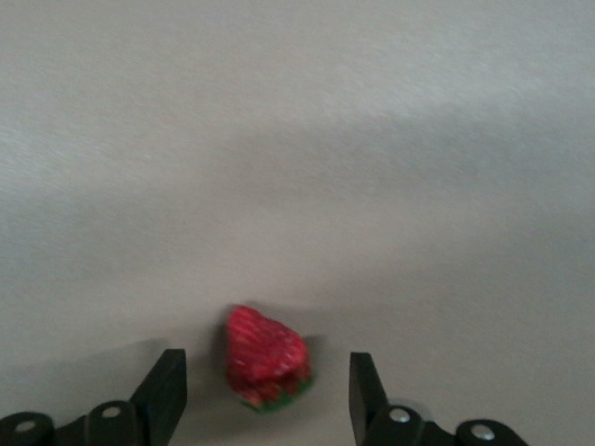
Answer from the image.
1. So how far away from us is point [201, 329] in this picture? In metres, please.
approximately 0.168 metres
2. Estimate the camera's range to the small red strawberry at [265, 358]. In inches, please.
approximately 6.0 inches
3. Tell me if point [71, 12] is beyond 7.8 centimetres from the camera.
yes
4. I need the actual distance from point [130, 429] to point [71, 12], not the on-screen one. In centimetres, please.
approximately 13.3 centimetres
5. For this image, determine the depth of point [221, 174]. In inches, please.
approximately 6.3 inches
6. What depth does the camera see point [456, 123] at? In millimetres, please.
approximately 172 millimetres
